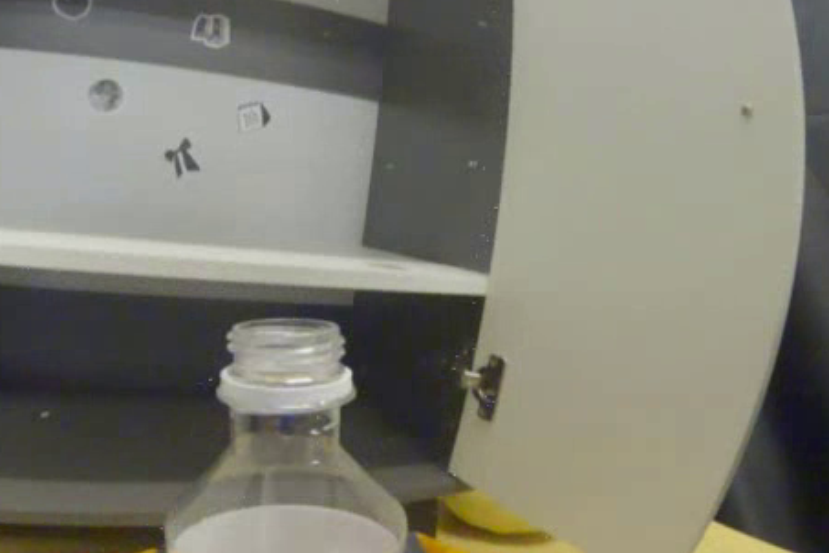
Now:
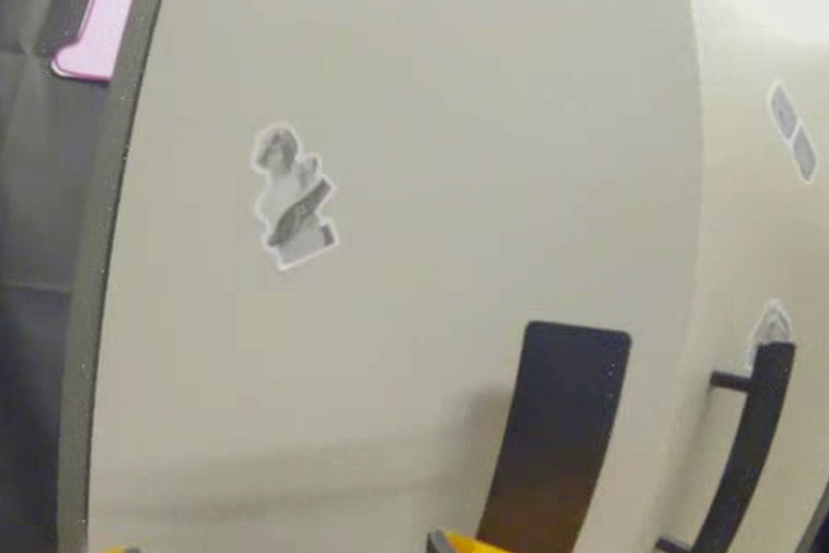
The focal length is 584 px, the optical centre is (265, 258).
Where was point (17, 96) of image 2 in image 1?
out of view
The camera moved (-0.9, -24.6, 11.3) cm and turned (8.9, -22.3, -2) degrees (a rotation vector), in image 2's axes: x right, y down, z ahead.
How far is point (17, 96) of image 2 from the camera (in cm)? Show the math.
In image 1: out of view, so can't triangulate
Depth by eye: about 89.4 cm
